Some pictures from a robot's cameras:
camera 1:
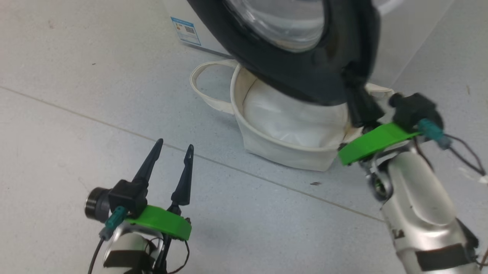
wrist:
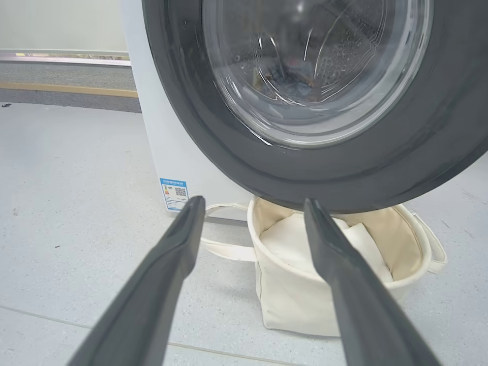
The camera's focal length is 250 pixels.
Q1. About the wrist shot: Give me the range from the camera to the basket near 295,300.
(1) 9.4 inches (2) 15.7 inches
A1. 2

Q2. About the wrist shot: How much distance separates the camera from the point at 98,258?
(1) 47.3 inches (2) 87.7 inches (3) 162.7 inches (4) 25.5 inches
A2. 4

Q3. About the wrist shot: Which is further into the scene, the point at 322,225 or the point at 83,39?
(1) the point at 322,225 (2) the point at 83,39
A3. 2

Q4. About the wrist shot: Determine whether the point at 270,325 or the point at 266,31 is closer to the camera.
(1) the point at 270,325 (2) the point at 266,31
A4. 2

